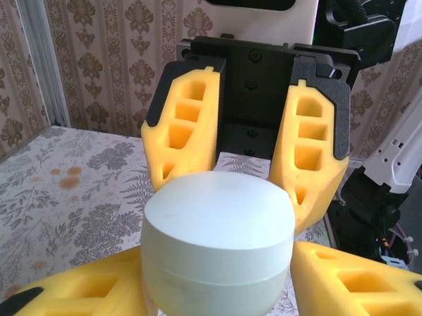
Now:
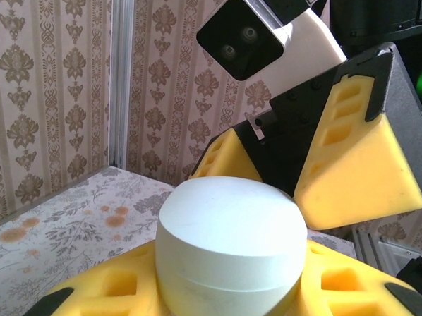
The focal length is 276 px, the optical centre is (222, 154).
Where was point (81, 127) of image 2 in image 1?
[3, 87]
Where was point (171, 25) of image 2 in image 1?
out of view
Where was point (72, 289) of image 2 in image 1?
on the gripper
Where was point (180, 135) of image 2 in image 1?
[122, 80]
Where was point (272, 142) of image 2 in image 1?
moved
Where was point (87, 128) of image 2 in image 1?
[11, 87]
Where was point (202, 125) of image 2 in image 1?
[144, 67]
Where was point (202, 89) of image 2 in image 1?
[136, 25]
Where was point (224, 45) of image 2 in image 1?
moved
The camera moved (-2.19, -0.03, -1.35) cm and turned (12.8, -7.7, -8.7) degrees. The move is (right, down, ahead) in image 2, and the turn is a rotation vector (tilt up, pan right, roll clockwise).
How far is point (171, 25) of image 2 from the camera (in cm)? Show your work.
Match in image 1: out of view, so can't triangulate
Estimated depth: about 71.1 cm
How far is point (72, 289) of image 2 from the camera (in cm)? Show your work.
Match in image 1: it moves with the camera, so can't triangulate
Estimated depth: about 6.1 cm
